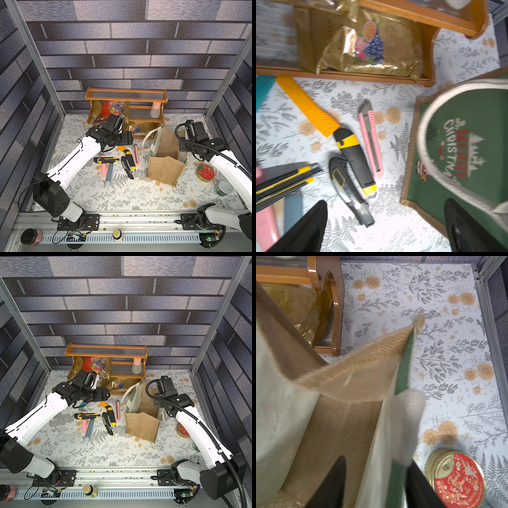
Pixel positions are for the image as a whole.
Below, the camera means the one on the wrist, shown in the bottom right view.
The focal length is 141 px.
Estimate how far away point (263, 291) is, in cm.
9.8
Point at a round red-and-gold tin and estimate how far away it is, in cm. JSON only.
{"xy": [457, 478], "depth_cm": 26.1}
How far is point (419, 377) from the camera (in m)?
0.341
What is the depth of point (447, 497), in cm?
25.3
